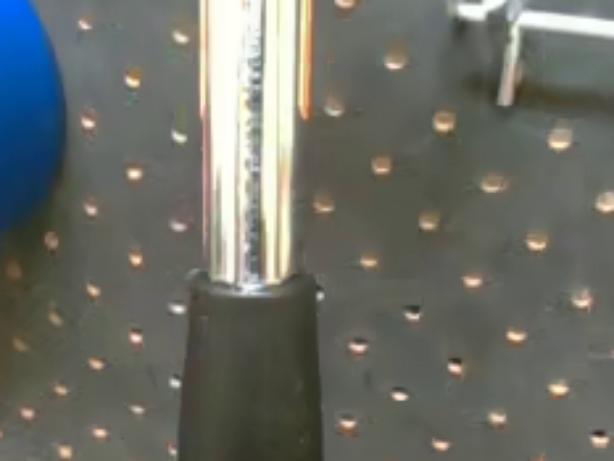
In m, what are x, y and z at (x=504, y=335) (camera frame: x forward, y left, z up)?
(0.219, -0.049, -0.026)

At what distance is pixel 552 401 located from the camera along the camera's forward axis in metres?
0.223

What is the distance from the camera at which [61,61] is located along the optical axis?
0.218 m

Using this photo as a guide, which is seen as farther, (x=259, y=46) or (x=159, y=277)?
(x=159, y=277)

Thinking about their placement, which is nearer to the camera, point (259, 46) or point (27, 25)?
point (259, 46)

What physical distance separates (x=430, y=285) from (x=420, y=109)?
45mm

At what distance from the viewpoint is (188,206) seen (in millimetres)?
226

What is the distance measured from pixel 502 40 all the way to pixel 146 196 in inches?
3.86

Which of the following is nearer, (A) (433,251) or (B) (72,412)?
(A) (433,251)

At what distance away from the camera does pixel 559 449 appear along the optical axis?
229 millimetres

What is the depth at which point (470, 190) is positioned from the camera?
0.675 ft

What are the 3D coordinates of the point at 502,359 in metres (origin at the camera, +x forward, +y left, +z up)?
(0.222, -0.049, -0.033)

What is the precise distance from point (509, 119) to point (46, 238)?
0.131 metres

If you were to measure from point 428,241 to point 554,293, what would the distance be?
32 millimetres

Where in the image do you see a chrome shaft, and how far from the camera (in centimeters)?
(251, 32), 7.8 centimeters

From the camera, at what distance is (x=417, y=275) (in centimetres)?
21.8

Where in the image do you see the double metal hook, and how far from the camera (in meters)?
(604, 30), 0.184 meters

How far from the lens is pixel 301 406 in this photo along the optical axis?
85 millimetres

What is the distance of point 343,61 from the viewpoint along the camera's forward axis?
20.0 cm
